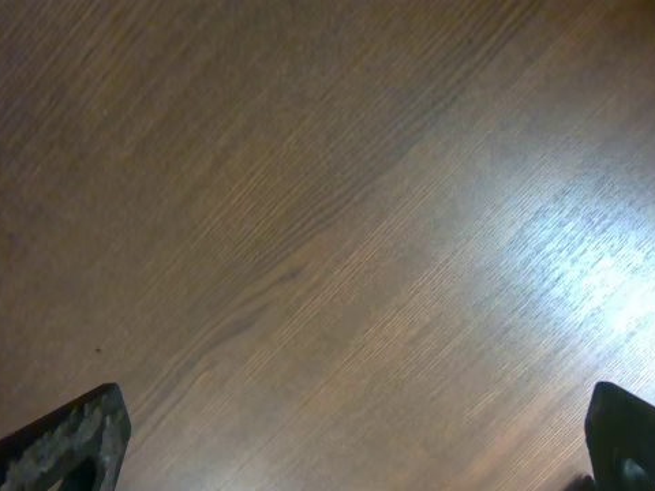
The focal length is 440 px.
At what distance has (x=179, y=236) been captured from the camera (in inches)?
12.12

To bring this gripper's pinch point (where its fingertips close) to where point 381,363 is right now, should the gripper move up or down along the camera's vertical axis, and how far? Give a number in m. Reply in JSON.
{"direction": "down", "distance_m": 0.056}

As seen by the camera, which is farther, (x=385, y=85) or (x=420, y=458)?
(x=420, y=458)

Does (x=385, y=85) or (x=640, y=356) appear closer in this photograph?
(x=385, y=85)

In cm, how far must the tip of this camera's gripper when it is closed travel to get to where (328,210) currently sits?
22.1

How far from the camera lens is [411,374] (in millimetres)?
340

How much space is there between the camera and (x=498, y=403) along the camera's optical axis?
0.350 metres

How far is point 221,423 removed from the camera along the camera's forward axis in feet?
1.126

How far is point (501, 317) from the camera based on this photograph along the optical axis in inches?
13.08

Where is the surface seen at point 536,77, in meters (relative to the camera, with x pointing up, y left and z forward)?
(0.115, -0.143, 0.291)

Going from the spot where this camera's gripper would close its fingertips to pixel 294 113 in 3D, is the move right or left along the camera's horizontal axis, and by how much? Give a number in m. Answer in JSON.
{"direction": "left", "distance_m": 0.028}

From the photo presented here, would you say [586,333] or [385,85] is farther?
[586,333]

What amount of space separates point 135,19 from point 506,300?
1.032ft

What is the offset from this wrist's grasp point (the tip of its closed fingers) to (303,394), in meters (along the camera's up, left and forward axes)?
(-0.080, 0.025, 0.246)

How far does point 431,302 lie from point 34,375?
28.9cm

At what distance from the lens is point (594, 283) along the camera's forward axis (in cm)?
32.8

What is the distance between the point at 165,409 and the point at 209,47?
0.257 metres

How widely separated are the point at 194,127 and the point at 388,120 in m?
0.126

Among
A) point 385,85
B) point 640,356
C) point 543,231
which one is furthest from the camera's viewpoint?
point 640,356

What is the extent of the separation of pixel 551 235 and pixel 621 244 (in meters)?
0.059

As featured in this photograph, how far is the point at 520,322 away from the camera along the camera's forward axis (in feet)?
1.095

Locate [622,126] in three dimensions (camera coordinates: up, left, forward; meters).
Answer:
(0.086, -0.212, 0.300)

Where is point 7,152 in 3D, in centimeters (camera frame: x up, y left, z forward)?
(5.9, 20.0, 29.1)

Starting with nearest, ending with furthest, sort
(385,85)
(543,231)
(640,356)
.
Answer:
(385,85), (543,231), (640,356)

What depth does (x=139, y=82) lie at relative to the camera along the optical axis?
0.284 meters

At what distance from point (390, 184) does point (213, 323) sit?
0.160m

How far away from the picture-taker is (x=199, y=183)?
300 mm
